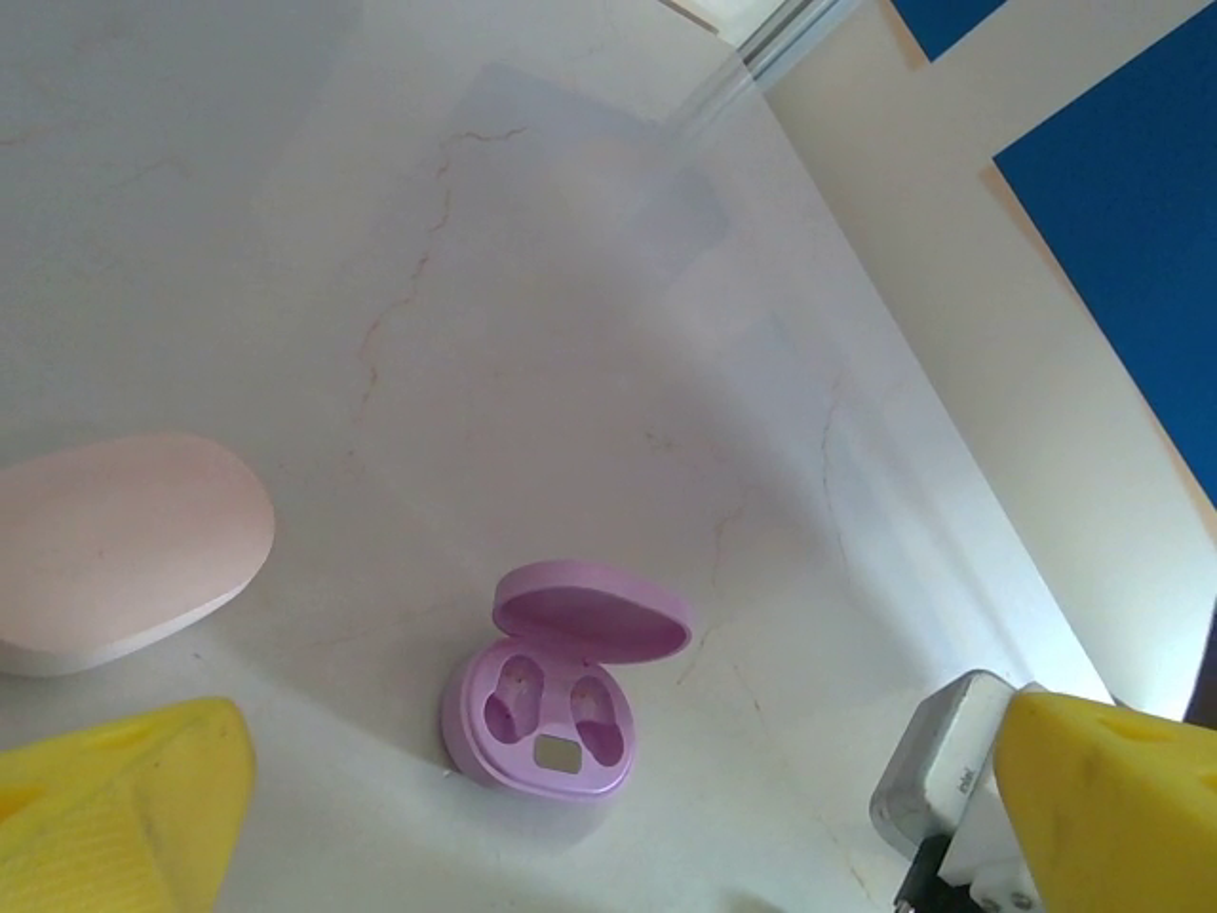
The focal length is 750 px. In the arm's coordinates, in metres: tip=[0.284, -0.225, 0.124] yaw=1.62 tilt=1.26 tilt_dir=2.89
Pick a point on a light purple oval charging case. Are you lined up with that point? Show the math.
Light purple oval charging case: at (535, 718)
Where the gripper would land if it went straight down: (272, 870)
Gap right in the picture ≈ 0.053 m
Gap up in the picture ≈ 0.041 m
Picture right, in the arm's axes = (cos(yaw), sin(yaw)) = (cos(1.62), sin(1.62)) = (-0.049, 0.999)
Picture up, in the arm's axes = (-sin(yaw), cos(yaw)) = (-0.999, -0.049)
Move = gap right × picture right + gap up × picture up = 0.053 × (-0.049, 0.999) + 0.041 × (-0.999, -0.049) = (-0.044, 0.051) m
Target = tip + move = (0.284, -0.225) + (-0.044, 0.051) = (0.240, -0.174) m
Length of the move = √((-0.044)² + 0.051²) = 0.067 m
Lined up (within 0.02 m)? 0.067 ≥ 0.02, so no
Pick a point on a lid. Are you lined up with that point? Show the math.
Lid: at (590, 609)
Where the gripper would land if it went straight down: (272, 870)
Gap right in the picture ≈ 0.050 m
Gap up in the picture ≈ 0.062 m
Picture right, in the arm's axes = (cos(yaw), sin(yaw)) = (cos(1.62), sin(1.62)) = (-0.049, 0.999)
Picture up, in the arm's axes = (-sin(yaw), cos(yaw)) = (-0.999, -0.049)
Move = gap right × picture right + gap up × picture up = 0.050 × (-0.049, 0.999) + 0.062 × (-0.999, -0.049) = (-0.064, 0.047) m
Target = tip + move = (0.284, -0.225) + (-0.064, 0.047) = (0.220, -0.178) m
Length of the move = √((-0.064)² + 0.047²) = 0.079 m
Lined up (within 0.02 m)? 0.079 ≥ 0.02, so no
